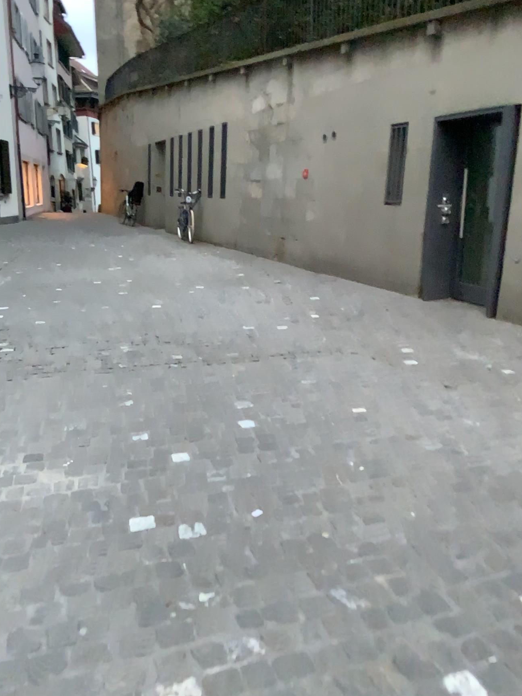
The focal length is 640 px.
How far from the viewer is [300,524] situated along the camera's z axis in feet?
8.20

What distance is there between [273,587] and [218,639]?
0.29 meters

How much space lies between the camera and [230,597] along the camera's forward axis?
6.76 feet

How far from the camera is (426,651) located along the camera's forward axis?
1.80 m

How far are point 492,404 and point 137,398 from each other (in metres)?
2.15

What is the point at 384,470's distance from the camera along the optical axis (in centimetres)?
296

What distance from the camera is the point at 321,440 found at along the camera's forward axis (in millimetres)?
3310

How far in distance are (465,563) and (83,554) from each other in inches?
53.1

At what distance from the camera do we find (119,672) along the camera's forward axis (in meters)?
1.74

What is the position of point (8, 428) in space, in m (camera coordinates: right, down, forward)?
(-1.39, 0.44, 3.51)

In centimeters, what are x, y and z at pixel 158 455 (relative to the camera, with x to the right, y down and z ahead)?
(-51, 53, 315)

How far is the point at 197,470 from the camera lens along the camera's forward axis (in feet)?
9.81

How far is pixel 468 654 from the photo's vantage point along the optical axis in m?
1.79

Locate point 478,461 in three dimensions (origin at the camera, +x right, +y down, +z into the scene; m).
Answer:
(1.03, 0.54, 3.04)

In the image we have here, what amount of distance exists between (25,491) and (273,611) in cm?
136

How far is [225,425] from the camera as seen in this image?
353 centimetres

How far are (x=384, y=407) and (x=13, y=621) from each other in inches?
94.2
